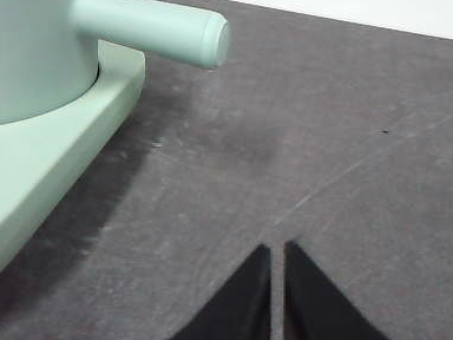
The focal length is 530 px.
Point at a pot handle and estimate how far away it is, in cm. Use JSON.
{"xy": [192, 36], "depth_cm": 28.1}
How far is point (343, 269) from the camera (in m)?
0.309
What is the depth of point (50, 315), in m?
0.254
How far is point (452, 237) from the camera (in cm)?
34.7
